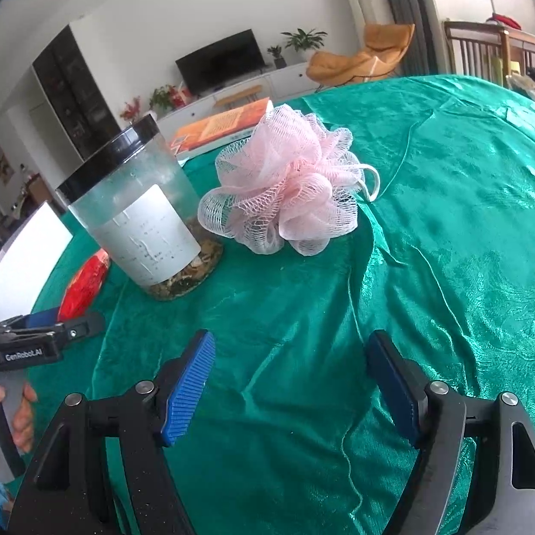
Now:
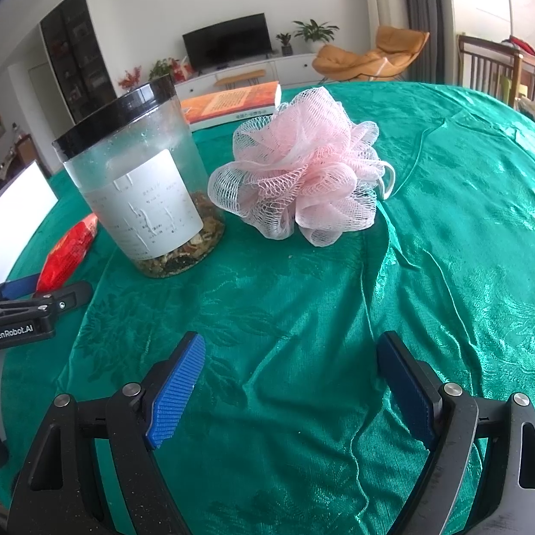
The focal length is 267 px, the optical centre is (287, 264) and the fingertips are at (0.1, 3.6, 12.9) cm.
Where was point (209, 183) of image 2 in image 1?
[198, 210]
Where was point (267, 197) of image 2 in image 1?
[251, 217]
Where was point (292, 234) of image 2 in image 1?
[282, 247]
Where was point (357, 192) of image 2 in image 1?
[338, 198]
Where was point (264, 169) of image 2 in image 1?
[245, 190]
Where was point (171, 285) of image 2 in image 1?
[177, 306]
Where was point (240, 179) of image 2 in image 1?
[223, 203]
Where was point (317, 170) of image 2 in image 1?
[294, 184]
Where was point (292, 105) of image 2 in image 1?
[260, 126]
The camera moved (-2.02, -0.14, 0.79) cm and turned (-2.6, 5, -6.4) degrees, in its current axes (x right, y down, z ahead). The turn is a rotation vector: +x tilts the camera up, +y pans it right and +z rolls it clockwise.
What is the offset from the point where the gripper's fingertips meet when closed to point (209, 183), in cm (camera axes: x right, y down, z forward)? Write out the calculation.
Match in image 1: (198, 210)
Lens distortion: small
With the camera's turn undone = (198, 210) rotated by (2.6, -5, 6.4) degrees = (178, 184)
Parallax in x = 178 - 209 = -31 px
Pixels from centre = 178 - 287 = -109 px
Depth = (focal length · move right - pixels from centre · move ahead) / parallax = (267 · (-2.02) - (-109) · 0.79) / (-31) = (-539.34 - (-86.11)) / (-31) = -453.23 / (-31) = 14.6 cm
Right of the camera ≈ -4.6 cm
Down from the camera ≈ -4.7 cm
From the fingertips = (right, down, depth) - fingertips = (-4.6, -4.7, 14.6) - (0.1, 3.6, 12.9) = (-4.7, -8.3, 1.7) cm
If I closed now, would that point be between the fingertips? no
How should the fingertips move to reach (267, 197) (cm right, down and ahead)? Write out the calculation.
Match in image 1: (251, 217)
Lens distortion: small
With the camera's turn undone = (251, 217) rotated by (2.6, -5, 6.4) degrees = (233, 198)
Parallax in x = 233 - 267 = -34 px
Pixels from centre = 233 - 287 = -54 px
Depth = (focal length · move right - pixels from centre · move ahead) / parallax = (267 · (-2.02) - (-54) · 0.79) / (-34) = (-539.34 - (-42.66)) / (-34) = -496.68 / (-34) = 14.6 cm
Right of the camera = (x - centre x) · depth / focal length = (267 - 287) · 14.6 / 267 = -1.1 cm
Down from the camera = (y - centre y) · depth / focal length = (197 - 264) · 14.6 / 267 = -3.7 cm
From the fingertips = (right, down, depth) - fingertips = (-1.1, -3.7, 14.6) - (0.1, 3.6, 12.9) = (-1.2, -7.3, 1.7) cm
If I closed now, would that point be between the fingertips? no
